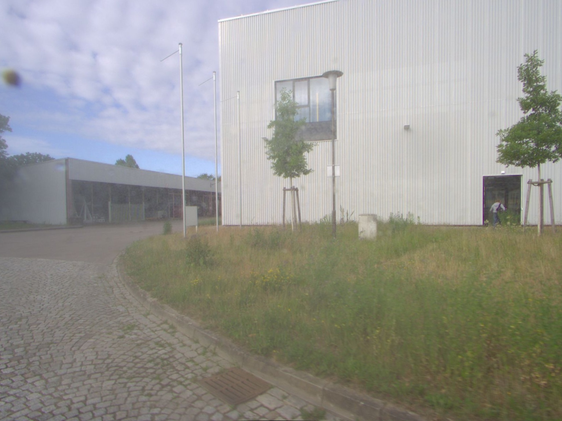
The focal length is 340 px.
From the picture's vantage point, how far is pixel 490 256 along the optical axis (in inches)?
293

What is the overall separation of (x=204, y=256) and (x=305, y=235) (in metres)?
5.33

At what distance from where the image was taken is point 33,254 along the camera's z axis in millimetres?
11093

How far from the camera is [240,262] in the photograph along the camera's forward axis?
8490 millimetres

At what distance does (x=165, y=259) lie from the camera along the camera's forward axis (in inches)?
321

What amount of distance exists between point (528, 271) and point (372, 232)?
500cm

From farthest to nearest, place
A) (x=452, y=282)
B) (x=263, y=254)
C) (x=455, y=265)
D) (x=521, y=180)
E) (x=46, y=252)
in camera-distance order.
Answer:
(x=521, y=180)
(x=46, y=252)
(x=263, y=254)
(x=455, y=265)
(x=452, y=282)

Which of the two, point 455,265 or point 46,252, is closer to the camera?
point 455,265

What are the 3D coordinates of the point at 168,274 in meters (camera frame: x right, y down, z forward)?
(-2.33, 1.27, 7.02)

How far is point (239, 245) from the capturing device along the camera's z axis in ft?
35.4

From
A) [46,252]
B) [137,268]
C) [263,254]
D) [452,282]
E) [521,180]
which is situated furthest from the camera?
[521,180]

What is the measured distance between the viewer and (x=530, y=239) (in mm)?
10407

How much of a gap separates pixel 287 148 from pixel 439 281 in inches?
355

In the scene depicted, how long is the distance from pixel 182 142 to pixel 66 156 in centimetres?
2031

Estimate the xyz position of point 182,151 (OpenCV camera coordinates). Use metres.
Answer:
(-4.23, -2.43, 14.69)

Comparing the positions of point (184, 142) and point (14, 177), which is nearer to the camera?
point (184, 142)

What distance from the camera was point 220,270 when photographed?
6769 millimetres

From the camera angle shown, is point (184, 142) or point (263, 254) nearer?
point (263, 254)

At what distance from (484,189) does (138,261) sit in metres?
19.9

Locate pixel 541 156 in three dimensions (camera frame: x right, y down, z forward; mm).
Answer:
(8818, -1765, 11934)

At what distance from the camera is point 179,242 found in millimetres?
12632

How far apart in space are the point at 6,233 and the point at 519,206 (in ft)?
107

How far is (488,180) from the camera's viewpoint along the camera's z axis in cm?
2397
